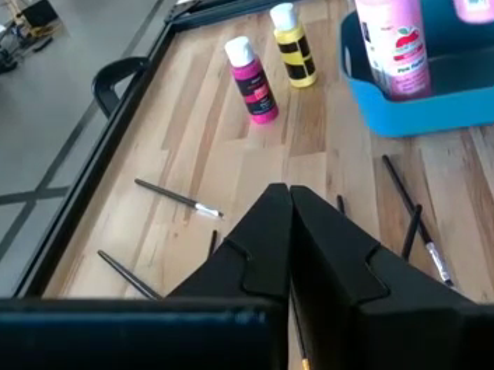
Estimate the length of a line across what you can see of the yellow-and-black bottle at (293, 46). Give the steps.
True span ≈ 10.1 cm
Edges: (279, 4), (306, 85)
Apparent span = √((306 - 279)² + (85 - 4)²) = 85 px
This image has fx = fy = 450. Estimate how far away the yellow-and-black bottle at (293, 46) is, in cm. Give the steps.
Distance = focal length × true span / apparent span = 450 × 10.1 / 85 = 53.5 cm
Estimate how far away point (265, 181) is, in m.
0.45
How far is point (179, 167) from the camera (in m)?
0.51
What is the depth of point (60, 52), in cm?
364.0
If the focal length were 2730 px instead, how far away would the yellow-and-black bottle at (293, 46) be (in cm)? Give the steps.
Distance = focal length × true span / apparent span = 2730 × 10.1 / 85 = 324.4 cm
